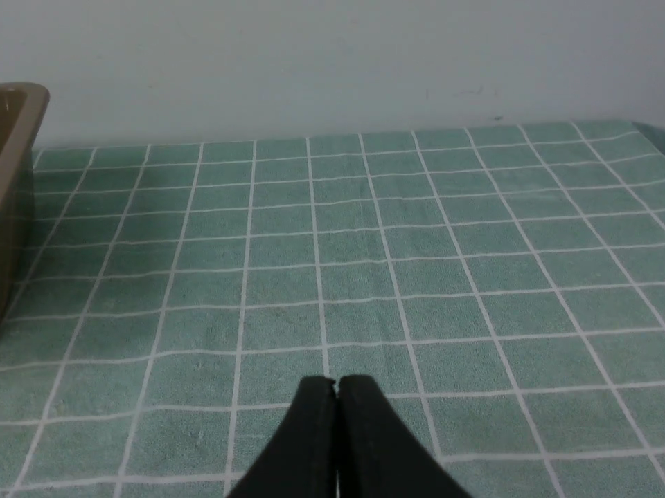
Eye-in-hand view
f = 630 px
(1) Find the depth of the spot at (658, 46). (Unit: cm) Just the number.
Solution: 56.8
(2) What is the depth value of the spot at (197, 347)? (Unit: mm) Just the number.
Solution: 347
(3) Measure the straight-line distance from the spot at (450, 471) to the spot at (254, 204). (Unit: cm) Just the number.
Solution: 26.6
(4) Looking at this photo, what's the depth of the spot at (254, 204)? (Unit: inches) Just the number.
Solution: 18.7
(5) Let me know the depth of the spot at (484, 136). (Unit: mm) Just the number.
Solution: 543
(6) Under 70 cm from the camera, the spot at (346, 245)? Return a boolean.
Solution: True
